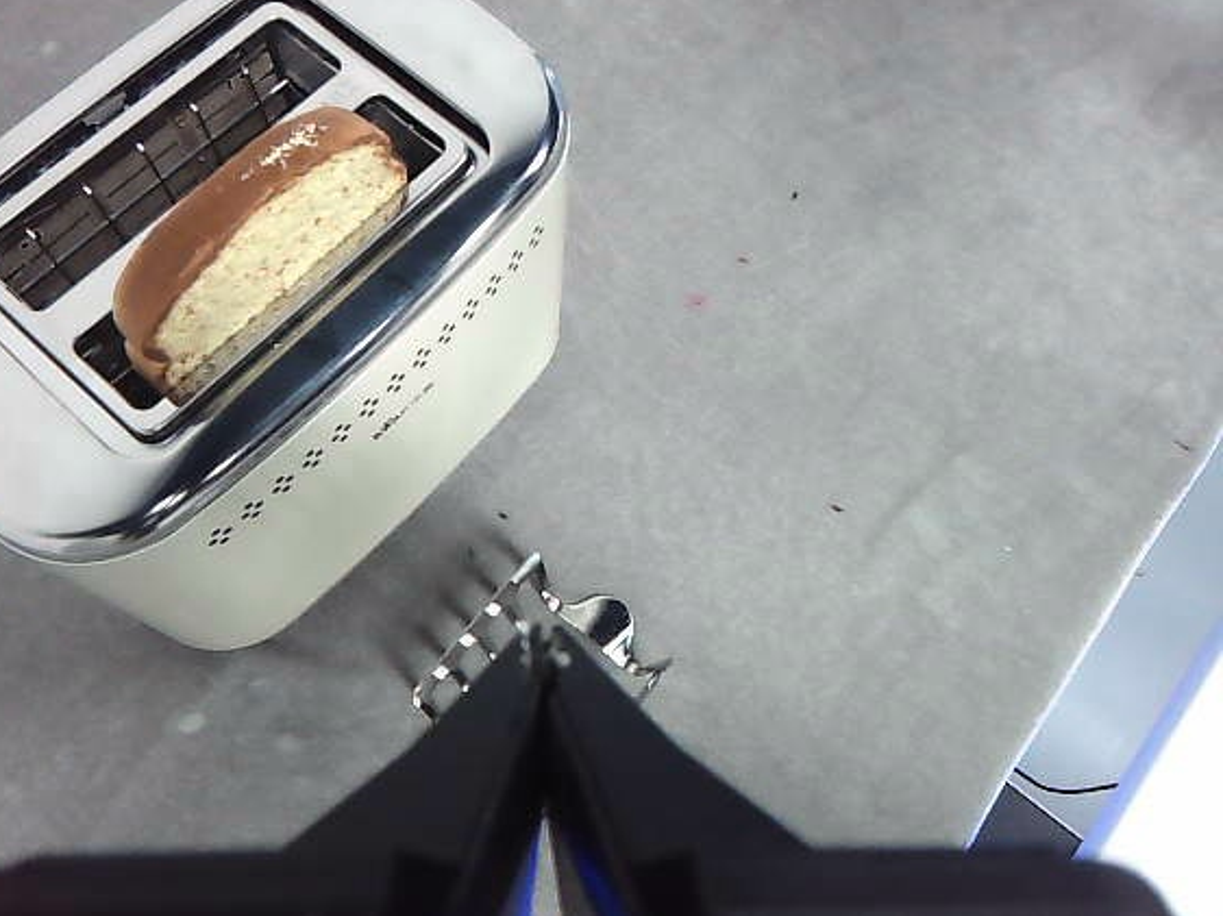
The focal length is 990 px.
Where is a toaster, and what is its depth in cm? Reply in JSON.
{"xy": [209, 512], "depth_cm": 32.1}
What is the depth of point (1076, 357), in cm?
52.6
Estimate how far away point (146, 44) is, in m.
0.372
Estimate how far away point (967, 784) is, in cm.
44.9
